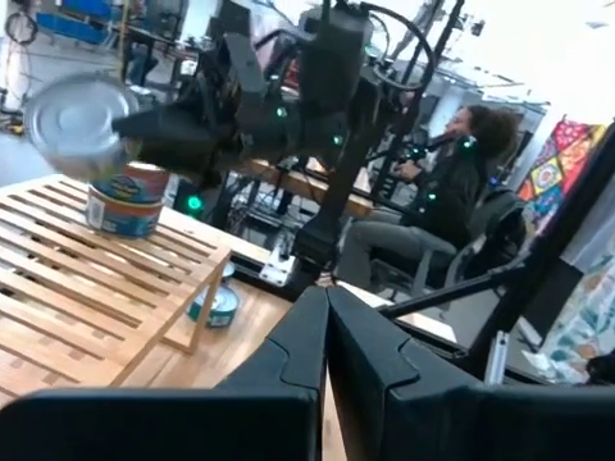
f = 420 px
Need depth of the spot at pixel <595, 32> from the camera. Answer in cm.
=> 468.9 cm
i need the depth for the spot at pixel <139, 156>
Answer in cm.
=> 35.1 cm
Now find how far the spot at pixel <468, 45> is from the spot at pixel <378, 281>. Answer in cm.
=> 399.8 cm
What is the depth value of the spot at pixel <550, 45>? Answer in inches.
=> 191.6 in
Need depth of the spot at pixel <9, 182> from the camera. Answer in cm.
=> 262.3 cm
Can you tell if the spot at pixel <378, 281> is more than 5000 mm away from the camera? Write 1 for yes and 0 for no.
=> 0
